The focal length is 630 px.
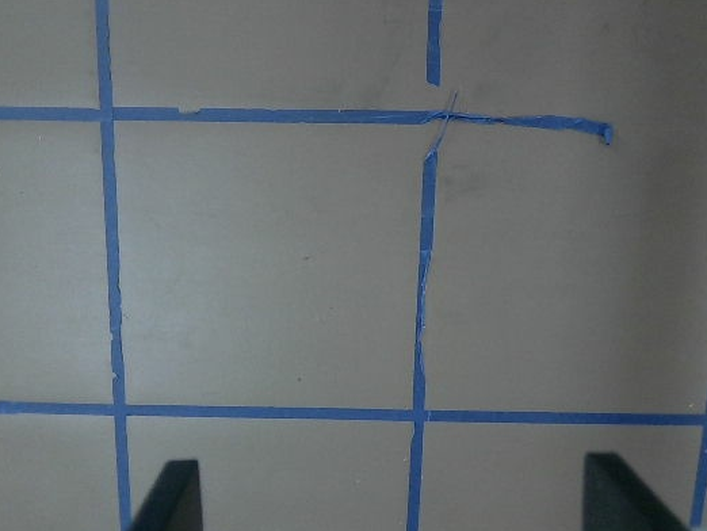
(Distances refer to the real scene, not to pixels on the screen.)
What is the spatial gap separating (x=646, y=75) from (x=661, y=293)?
16.7 centimetres

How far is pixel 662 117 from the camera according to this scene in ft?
1.531

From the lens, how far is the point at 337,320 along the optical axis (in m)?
0.498

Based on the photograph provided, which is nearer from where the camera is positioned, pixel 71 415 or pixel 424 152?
pixel 424 152

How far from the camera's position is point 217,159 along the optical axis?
0.469 meters

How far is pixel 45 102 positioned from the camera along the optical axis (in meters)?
0.458

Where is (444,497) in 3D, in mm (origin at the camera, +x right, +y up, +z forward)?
(76, -194, 533)

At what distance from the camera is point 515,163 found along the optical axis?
0.473 metres

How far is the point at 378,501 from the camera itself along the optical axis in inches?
20.99

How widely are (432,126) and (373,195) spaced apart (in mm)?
68

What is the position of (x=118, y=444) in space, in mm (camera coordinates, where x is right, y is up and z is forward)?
(-194, -148, 519)

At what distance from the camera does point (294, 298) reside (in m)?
0.494

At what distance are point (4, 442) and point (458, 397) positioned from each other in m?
0.375

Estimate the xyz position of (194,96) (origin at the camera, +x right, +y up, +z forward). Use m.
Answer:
(-0.118, 0.125, 0.459)

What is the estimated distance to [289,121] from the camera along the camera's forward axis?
46.3 centimetres

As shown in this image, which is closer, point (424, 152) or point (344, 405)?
point (424, 152)

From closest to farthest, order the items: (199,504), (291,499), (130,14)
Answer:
(199,504), (130,14), (291,499)

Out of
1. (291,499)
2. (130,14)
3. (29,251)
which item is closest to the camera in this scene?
(130,14)

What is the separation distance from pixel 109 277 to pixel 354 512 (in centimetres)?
28.0

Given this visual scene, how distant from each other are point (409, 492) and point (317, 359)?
139 millimetres

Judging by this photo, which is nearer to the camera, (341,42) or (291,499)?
(341,42)

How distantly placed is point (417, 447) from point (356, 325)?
11.6 cm

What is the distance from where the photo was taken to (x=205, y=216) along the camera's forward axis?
47.9cm
